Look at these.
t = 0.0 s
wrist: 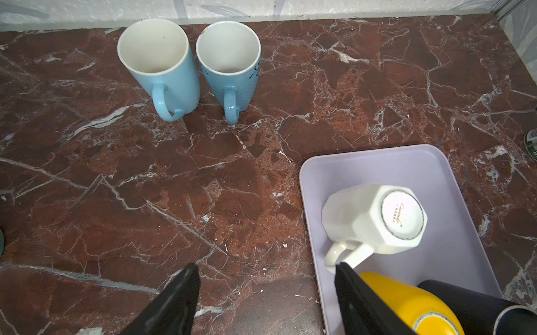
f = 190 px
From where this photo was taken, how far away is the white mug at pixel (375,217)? 19.0 cm
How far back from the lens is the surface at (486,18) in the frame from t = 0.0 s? 46.6 cm
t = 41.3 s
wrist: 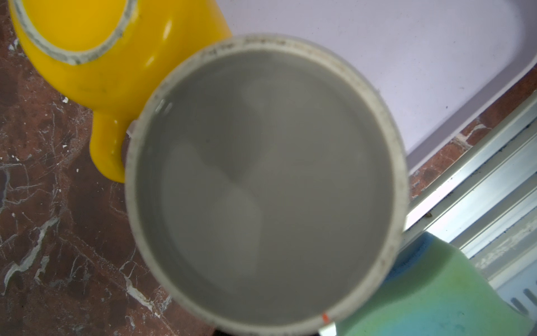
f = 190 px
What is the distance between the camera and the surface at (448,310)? 12.7 cm
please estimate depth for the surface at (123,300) 20.0 cm
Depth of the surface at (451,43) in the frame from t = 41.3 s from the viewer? 13.8 cm
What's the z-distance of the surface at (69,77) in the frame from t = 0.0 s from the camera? 32.3 cm
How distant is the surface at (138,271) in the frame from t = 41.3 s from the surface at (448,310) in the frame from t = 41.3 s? 26.4 cm
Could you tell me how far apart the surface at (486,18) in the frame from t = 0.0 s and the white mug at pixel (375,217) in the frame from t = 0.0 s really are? 64.5 cm
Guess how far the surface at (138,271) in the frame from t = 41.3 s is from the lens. 19.4 cm
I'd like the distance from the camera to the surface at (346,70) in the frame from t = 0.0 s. 38.2 cm
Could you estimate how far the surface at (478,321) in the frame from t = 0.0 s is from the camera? 19.2 cm
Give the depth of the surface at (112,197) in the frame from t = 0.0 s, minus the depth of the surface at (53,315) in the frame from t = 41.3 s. 6.3 cm
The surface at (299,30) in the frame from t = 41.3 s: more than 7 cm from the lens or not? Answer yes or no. yes
